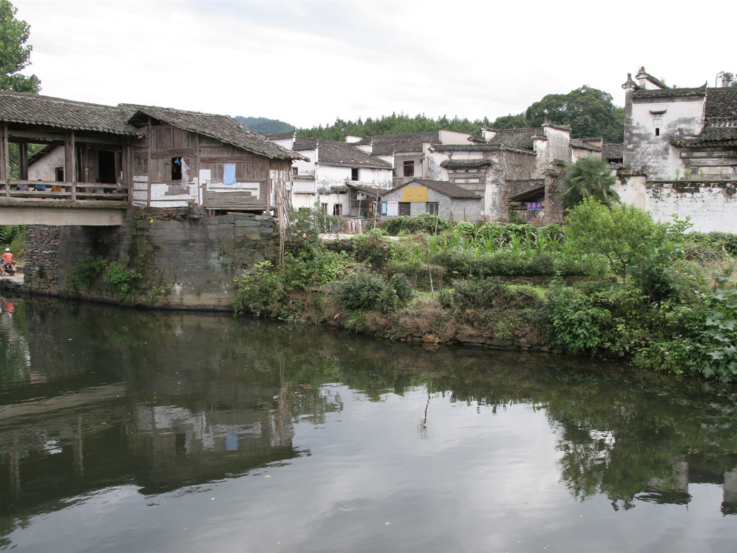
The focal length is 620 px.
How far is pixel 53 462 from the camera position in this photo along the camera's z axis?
26.4 feet

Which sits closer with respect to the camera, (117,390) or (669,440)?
(669,440)

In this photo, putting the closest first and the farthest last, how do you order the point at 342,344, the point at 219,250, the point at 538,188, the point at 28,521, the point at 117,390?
the point at 28,521 < the point at 117,390 < the point at 342,344 < the point at 219,250 < the point at 538,188

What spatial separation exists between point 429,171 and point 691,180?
23.0 m

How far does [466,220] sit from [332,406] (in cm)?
2297

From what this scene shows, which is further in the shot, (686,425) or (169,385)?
(169,385)

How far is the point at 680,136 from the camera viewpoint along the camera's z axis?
82.4ft

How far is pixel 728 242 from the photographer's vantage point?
16.0 meters

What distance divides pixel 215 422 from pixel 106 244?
13.4 metres

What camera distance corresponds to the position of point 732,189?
55.5 ft

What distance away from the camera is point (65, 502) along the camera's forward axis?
6.98 meters

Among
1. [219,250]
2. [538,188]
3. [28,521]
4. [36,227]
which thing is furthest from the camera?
[538,188]

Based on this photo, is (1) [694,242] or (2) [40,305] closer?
(1) [694,242]

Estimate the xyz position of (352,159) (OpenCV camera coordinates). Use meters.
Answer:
(-1.00, -7.39, 39.02)

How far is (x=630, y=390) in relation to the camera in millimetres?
10819

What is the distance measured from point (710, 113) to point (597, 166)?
5.36 metres

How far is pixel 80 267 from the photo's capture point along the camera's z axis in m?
21.1

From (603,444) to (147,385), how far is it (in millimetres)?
7951

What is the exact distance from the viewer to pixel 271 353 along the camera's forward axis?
14.1 metres

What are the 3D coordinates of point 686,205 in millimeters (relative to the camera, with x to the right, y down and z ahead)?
(9172, -2041, 17515)

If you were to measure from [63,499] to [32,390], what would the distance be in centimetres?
481

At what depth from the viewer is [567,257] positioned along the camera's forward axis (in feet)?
50.1

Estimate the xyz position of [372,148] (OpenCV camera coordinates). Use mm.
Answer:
(333, -9122, 44170)
